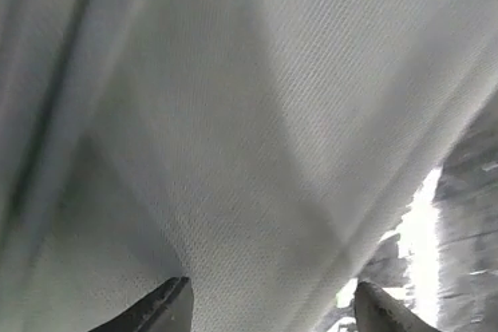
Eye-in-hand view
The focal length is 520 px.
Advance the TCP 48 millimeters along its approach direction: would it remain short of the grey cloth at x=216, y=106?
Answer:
no
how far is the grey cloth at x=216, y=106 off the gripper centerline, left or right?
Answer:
left 14 millimeters
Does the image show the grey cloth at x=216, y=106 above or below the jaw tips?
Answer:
above
